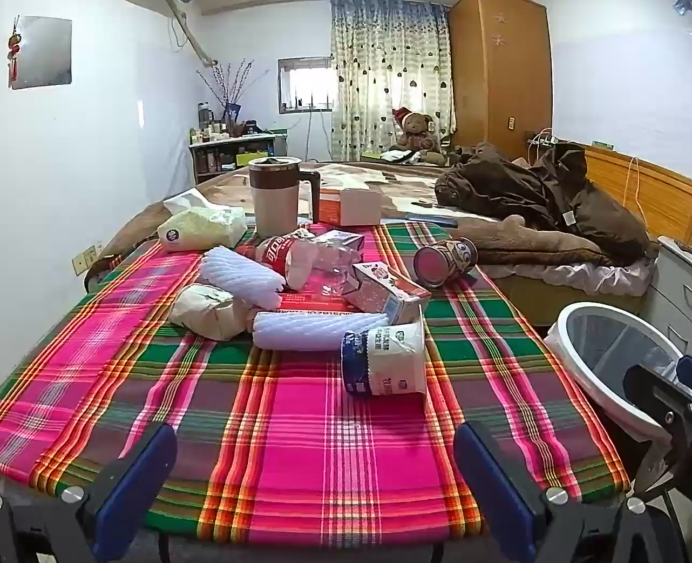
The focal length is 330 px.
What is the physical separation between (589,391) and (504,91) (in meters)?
2.207

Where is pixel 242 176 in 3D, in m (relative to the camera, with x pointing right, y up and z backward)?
(-0.463, 0.495, -1.432)

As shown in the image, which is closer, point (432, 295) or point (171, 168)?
point (432, 295)

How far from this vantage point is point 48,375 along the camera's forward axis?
222 millimetres

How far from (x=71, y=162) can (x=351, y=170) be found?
1396mm

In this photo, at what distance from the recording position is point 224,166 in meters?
2.353

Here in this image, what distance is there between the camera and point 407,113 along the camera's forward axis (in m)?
2.500

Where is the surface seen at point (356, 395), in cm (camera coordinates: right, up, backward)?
(0.8, -8.2, -23.3)

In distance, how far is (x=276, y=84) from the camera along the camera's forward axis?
7.973ft

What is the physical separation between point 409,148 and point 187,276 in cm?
249.9

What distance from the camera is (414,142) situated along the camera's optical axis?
2.523 m

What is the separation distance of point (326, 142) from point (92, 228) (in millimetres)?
1964

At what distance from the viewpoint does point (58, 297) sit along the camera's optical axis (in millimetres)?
1033

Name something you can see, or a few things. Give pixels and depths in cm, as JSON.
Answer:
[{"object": "tipped yogurt cup", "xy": [387, 359], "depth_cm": 21.4}, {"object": "crumpled paper wad", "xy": [209, 310], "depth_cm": 28.1}, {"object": "can", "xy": [443, 264], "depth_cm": 37.0}, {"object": "table", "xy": [298, 458], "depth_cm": 17.9}, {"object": "mug", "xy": [273, 194], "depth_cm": 51.1}, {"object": "crushed bottle", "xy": [303, 259], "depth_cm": 36.2}]

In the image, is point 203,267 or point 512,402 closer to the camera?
point 512,402

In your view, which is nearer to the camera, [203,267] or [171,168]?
[203,267]

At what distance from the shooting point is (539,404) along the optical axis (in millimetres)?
220

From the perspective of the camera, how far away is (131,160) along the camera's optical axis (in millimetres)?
1539
